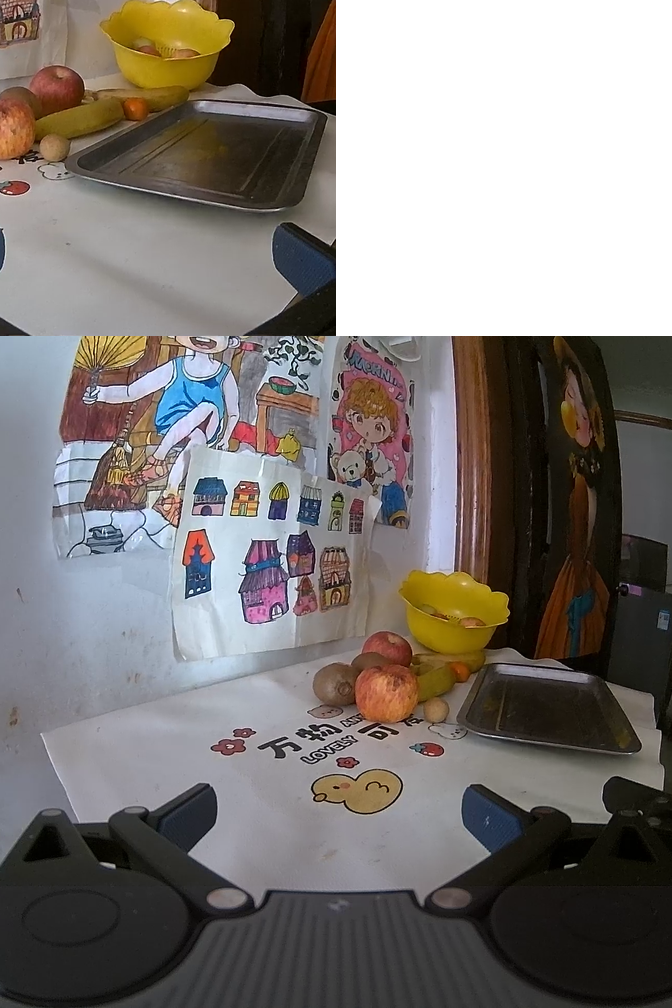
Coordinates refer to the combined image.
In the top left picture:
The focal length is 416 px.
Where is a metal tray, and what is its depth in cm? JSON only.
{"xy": [206, 153], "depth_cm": 41.9}
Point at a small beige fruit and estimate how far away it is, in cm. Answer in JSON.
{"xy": [55, 147], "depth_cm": 38.9}
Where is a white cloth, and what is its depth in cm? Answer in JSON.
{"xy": [134, 233], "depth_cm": 27.7}
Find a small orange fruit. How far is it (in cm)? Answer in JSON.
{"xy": [135, 109], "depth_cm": 52.4}
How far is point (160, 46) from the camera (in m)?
0.771
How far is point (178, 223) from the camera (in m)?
0.291
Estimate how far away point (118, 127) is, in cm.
49.8
